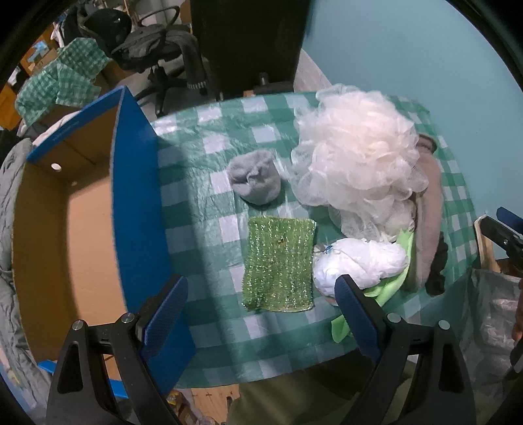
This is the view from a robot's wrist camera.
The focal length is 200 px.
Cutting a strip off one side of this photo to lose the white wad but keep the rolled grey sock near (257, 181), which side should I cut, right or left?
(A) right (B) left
A
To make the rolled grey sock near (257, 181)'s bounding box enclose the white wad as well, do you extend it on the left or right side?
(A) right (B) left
A
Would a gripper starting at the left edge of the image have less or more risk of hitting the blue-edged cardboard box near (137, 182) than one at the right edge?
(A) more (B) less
A
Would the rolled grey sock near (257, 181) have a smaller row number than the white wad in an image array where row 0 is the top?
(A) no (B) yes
B
